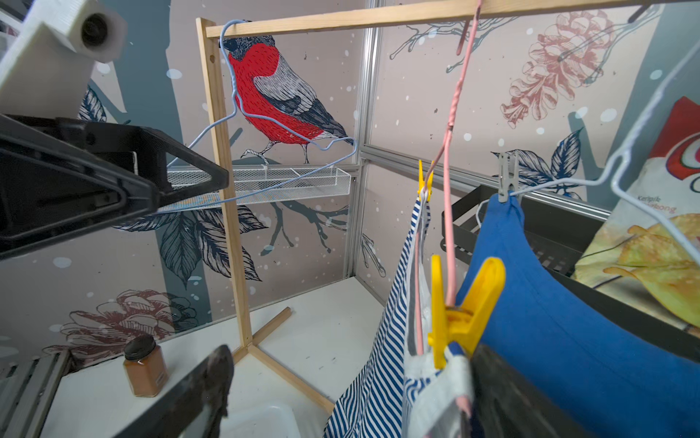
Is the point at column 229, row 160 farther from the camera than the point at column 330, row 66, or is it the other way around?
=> the point at column 330, row 66
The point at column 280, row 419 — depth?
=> 36.9 cm
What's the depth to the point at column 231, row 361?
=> 9.2 cm
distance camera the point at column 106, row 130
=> 17.7 cm
